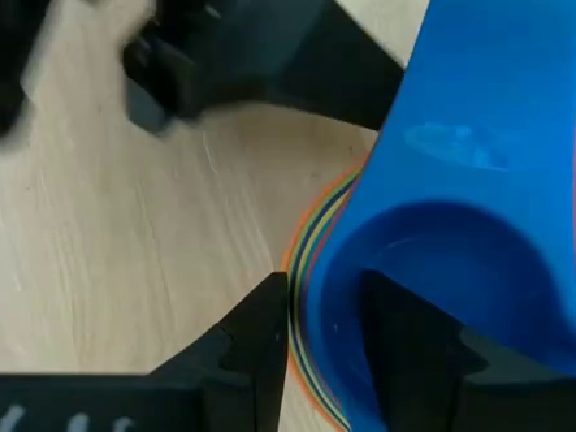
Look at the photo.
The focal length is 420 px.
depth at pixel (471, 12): 91 mm
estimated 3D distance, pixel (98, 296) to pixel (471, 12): 162 mm
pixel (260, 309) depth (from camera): 81 mm
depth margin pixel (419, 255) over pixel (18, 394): 63 mm
